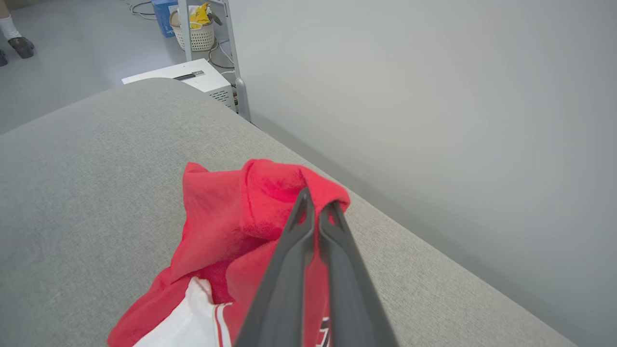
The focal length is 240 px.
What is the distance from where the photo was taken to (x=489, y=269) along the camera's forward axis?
0.474 metres

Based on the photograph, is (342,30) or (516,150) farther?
(342,30)

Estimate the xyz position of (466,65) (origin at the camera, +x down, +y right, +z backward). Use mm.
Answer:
(-148, 218, -320)

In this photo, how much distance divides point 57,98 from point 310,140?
4.396 ft

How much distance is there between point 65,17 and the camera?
5.772 ft

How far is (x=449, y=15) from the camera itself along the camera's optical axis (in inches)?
11.88

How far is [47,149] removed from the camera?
385 millimetres

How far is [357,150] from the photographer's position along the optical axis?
0.568 metres

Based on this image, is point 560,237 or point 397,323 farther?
point 560,237

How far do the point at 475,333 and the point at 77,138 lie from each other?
2.165 ft

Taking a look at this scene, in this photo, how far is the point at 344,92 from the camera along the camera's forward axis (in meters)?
0.502

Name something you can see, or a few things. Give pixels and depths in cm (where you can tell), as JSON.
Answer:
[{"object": "pale wall", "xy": [433, 96], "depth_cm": 37.6}, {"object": "red cloth", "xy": [270, 192]}]

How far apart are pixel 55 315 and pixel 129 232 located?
10.7cm

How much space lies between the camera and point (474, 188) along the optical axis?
0.413 metres

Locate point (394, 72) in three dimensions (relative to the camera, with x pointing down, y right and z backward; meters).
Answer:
(-0.170, 0.147, -0.400)

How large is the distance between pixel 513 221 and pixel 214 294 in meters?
0.471

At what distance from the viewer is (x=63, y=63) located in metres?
1.306
